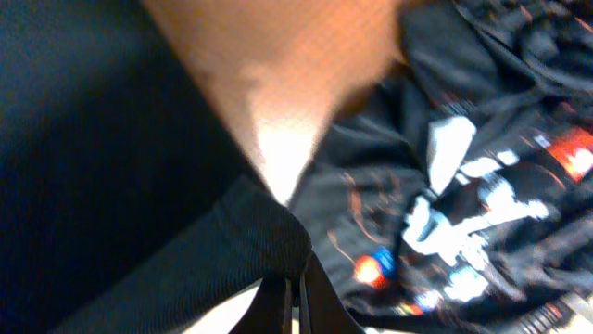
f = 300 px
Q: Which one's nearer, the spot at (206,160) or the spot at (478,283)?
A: The spot at (206,160), it seems.
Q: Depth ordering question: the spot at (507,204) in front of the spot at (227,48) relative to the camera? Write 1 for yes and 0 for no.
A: 0
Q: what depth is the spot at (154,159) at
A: Close to 6.2 inches.
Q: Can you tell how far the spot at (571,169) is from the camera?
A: Depth: 7.1 inches.
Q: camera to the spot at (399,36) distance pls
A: Maybe 6.5 inches.
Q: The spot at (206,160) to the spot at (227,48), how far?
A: Just about 2.3 inches.
